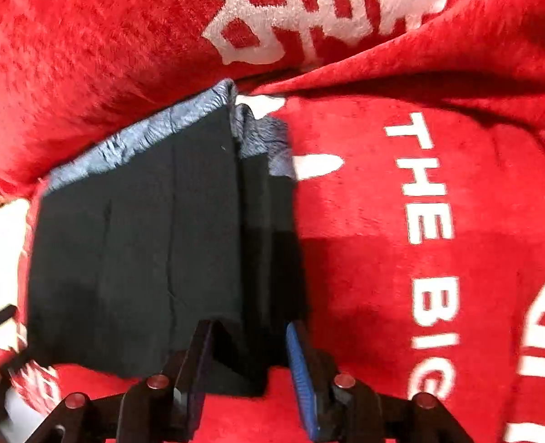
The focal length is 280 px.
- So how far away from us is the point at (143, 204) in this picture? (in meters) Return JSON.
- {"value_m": 0.178}
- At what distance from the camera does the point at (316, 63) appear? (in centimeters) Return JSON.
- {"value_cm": 20.0}
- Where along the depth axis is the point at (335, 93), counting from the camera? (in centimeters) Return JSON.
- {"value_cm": 21.5}
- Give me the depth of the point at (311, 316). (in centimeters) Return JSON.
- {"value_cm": 17.6}
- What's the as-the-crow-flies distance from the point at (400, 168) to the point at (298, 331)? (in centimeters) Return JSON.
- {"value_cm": 14.4}
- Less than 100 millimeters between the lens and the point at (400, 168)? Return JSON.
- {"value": false}
